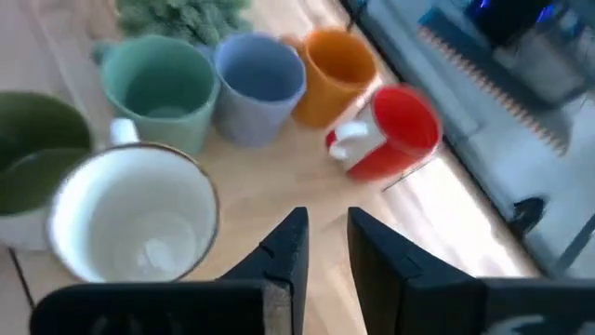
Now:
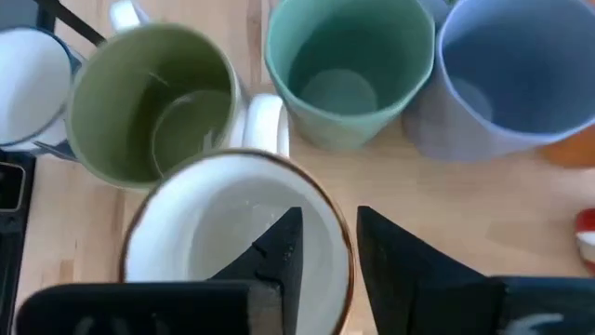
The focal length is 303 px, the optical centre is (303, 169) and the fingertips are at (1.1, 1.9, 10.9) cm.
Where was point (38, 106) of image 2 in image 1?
out of view
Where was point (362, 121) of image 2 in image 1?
[192, 119]
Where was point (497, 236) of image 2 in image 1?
[300, 178]
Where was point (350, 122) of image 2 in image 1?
[186, 119]
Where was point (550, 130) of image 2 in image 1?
[288, 96]
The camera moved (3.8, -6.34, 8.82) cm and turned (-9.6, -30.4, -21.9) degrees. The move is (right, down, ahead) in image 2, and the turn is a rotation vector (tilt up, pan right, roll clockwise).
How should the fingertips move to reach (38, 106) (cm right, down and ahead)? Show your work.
Same point in image 1: out of view, so can't triangulate
Estimated depth ≈ 20.6 cm
Right of the camera ≈ -18.3 cm
Down from the camera ≈ -4.3 cm
Offset = (right, down, depth) - fingertips = (-18.3, -4.3, 20.6) - (1.1, 1.9, 10.9) = (-19.4, -6.2, 9.7) cm
Is that point where the fingertips would close? no
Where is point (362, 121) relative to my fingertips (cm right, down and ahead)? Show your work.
Same point in image 1: (192, 119)
Lens distortion: small
Without the rotation = (192, 119) rotated by (9.6, 30.4, 21.9) degrees = (390, 59)
Disparity in y = 59 - 121 = -62 px
Pixels from centre = 59 - 169 = -110 px
Depth = (focal length × move down - pixels from centre × move ahead) / disparity = (303 × (-6.34) - (-110) × 8.82) / (-62) = (-1921.02 - (-970.2)) / (-62) = -950.82 / (-62) = 15.3 cm
Right of the camera = (x - centre x) × depth / focal length = (362 - 303) × 15.3 / 303 = 3.0 cm
Down from the camera = (y - centre y) × depth / focal length = (121 - 169) × 15.3 / 303 = -2.4 cm
Offset = (right, down, depth) - fingertips = (3.0, -2.4, 15.3) - (1.1, 1.9, 10.9) = (1.9, -4.3, 4.4) cm
Is that point where the fingertips would close? no
